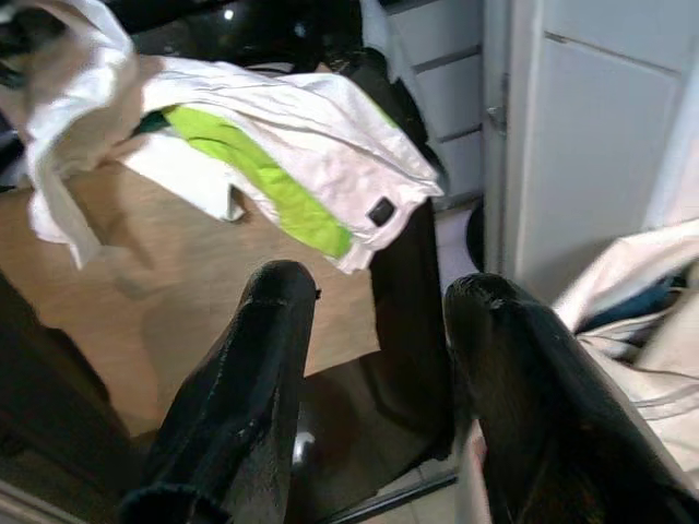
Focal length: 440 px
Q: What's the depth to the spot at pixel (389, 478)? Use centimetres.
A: 84.7 cm.
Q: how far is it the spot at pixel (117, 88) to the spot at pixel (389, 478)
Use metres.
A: 0.808 m.
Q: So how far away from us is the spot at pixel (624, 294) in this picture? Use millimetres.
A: 298 mm.
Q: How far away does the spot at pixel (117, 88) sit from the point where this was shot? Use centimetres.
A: 31.8 cm.
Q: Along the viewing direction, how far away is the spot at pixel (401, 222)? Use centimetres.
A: 43.1 cm.
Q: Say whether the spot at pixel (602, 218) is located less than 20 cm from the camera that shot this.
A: Nope.
